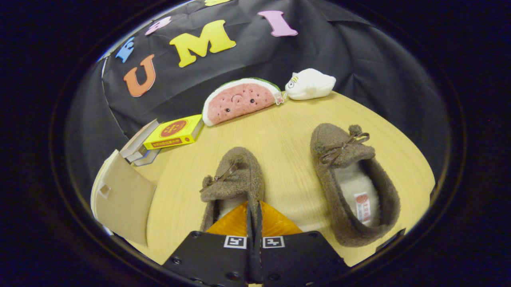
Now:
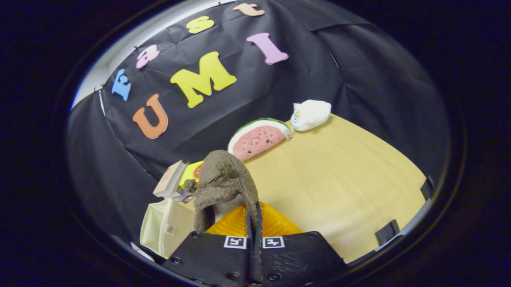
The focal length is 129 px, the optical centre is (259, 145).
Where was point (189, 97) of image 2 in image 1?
[182, 57]
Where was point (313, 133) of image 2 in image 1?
[310, 103]
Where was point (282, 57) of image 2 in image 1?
[291, 33]
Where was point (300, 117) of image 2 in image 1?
[296, 83]
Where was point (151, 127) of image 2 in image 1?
[138, 85]
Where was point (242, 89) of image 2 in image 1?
[239, 54]
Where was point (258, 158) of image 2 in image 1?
[237, 121]
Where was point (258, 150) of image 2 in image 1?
[238, 110]
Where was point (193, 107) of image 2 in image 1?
[183, 66]
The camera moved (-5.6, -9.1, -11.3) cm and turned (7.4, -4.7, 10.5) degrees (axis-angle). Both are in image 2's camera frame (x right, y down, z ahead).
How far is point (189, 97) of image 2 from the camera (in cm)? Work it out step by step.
Same point in image 1: (182, 57)
Lens distortion: too large to triangulate
Depth by eye ≈ 68.1 cm
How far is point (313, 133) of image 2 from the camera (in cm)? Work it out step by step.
Same point in image 1: (310, 103)
Lens distortion: too large to triangulate
Depth by eye ≈ 55.8 cm
